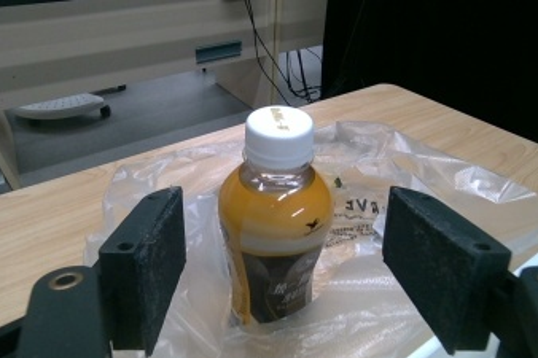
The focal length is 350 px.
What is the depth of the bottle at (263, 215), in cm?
16.7
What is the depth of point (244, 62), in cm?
174.3
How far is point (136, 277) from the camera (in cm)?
6.8
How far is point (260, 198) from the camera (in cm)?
15.5
